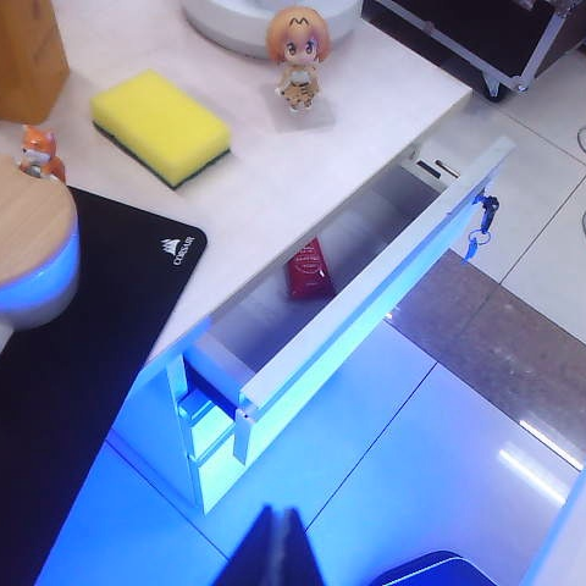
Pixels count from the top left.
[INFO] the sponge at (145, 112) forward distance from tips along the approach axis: 419 mm
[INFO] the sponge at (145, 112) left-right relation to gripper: Left
